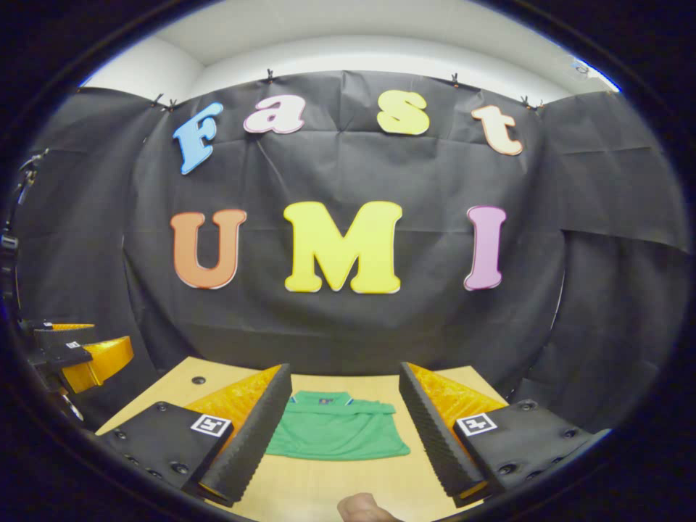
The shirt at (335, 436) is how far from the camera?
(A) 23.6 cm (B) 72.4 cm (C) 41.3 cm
(C) 41.3 cm
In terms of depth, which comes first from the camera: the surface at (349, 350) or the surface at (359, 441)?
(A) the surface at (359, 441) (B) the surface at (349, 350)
(A) the surface at (359, 441)
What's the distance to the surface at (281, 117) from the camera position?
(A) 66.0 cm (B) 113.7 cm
(A) 66.0 cm
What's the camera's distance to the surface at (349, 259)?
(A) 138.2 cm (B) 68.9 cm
(B) 68.9 cm
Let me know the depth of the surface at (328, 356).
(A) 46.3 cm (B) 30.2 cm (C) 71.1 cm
(C) 71.1 cm
